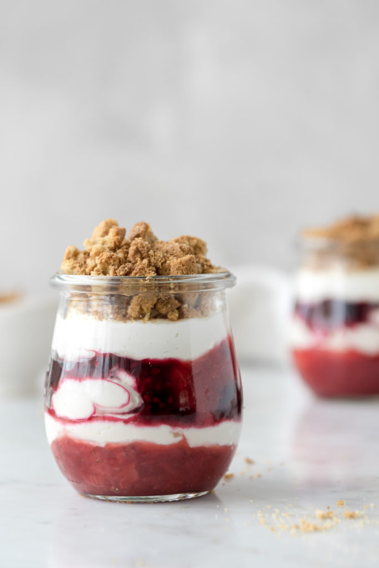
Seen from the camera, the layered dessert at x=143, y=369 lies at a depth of 37.7cm.
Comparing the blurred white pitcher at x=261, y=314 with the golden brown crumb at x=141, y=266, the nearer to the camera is the golden brown crumb.
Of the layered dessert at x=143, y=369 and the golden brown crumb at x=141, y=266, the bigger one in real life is the layered dessert.
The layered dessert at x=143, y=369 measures 6.5cm across.
